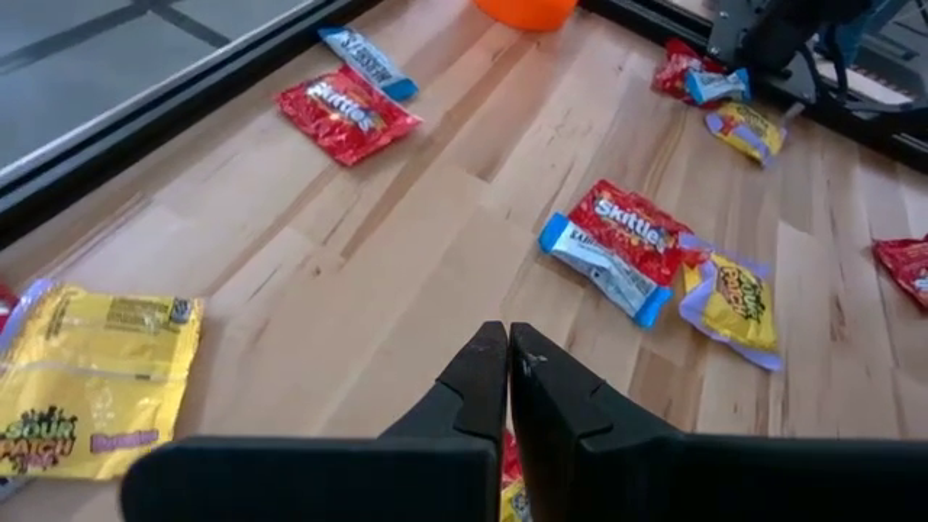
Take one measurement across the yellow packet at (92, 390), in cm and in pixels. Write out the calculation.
Actual size: about 7.7 cm
Edges: (81, 478), (105, 295)
Size in the image = sqrt((105 - 81)^2 + (478 - 295)^2) = 185 px
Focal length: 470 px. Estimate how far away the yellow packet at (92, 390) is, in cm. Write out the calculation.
Distance = focal length * actual size / size in the image = 470 * 7.7 / 185 = 19.6 cm
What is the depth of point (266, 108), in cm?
32.7
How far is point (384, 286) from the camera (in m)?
0.272
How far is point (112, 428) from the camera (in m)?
0.195
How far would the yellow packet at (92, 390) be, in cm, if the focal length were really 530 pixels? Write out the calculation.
Distance = focal length * actual size / size in the image = 530 * 7.7 / 185 = 22.1 cm
